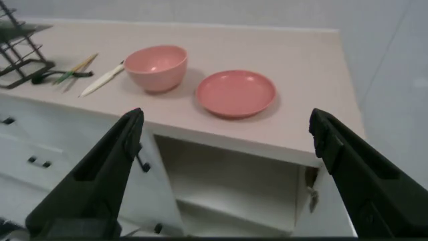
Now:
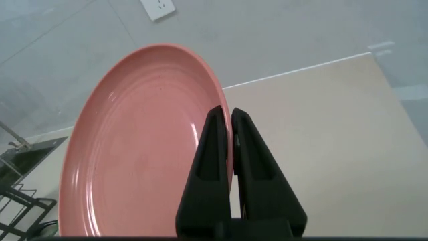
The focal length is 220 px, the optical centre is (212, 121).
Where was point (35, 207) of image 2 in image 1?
[30, 65]
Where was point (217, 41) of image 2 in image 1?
out of view
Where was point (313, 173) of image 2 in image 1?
[281, 76]
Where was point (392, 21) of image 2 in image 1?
[355, 12]
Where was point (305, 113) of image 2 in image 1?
[284, 49]
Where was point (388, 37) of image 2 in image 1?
[348, 24]
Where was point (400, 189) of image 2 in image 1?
[326, 87]
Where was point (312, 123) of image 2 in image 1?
[287, 54]
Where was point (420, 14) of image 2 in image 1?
[371, 13]
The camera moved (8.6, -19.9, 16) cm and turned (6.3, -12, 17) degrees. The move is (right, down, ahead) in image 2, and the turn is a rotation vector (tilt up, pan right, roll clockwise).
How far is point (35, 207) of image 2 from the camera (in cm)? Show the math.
Match in image 1: (30, 65)
Lens distortion: small
Corrected for the turn = (30, 65) rotated by (-6.3, 12, -17) degrees = (94, 137)
Shift in y = 137 − 207 = -70 px
Pixels from centre = 137 − 121 = 16 px
Depth = (focal length × move down − pixels from centre × move ahead) / shift = (220 × (-19.9) − 16 × 16) / (-70) = (-4378 − 256) / (-70) = -4634 / (-70) = 66.2 cm
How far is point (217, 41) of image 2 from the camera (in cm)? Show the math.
Match in image 1: out of view, so can't triangulate
Estimated depth ≈ 62.4 cm
